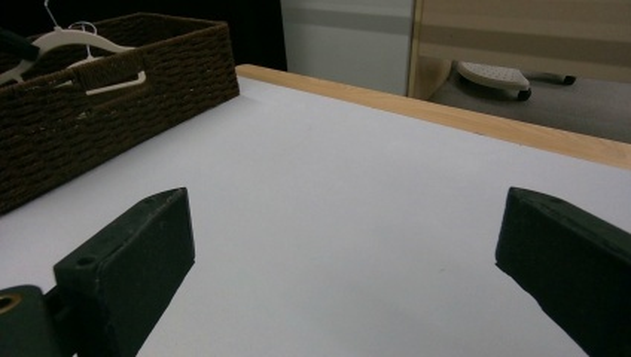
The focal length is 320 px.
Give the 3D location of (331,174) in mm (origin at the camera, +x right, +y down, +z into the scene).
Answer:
(19, -4, 373)

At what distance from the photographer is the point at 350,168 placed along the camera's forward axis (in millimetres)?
380

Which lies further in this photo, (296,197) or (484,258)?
(296,197)

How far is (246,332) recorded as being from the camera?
23.6 cm

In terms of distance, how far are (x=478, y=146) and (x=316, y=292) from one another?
0.271 meters

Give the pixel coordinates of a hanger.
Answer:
(73, 37)

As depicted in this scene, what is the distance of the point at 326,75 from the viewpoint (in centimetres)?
174.3

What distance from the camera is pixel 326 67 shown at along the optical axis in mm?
1720

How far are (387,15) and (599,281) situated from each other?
61.19 inches

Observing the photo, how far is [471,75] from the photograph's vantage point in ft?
5.848

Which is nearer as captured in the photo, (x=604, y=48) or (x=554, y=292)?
(x=554, y=292)

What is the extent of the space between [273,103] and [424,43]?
1.145 m

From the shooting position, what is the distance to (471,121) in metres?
0.474

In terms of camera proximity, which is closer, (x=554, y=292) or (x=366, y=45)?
(x=554, y=292)

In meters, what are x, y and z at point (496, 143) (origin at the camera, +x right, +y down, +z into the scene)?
(0.220, -0.042, 0.391)

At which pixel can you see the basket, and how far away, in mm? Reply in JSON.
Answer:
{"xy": [112, 112], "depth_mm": 417}

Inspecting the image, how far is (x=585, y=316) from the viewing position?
0.070 m

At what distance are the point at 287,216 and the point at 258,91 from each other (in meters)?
0.324

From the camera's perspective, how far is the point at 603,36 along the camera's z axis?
1.060 m
